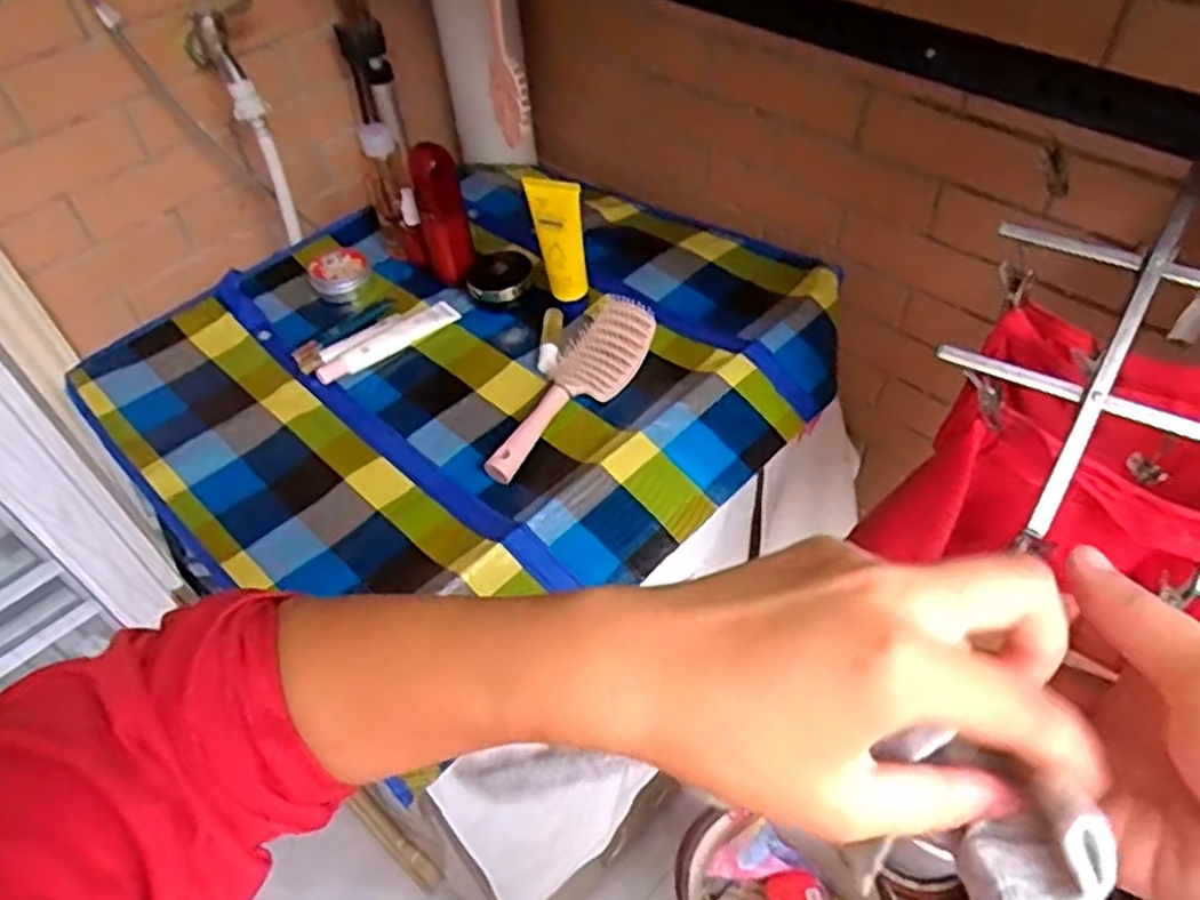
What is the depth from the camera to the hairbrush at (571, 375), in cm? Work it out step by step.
Opposite edges: (649, 309), (494, 479)
Physical size across the line of sight: about 22.4 cm
Apparent size = sqrt((649 - 494)^2 + (479 - 309)^2) = 230 px
Focal length: about 810 px
Depth = focal length * physical size / apparent size = 810 * 22.4 / 230 = 78.9 cm
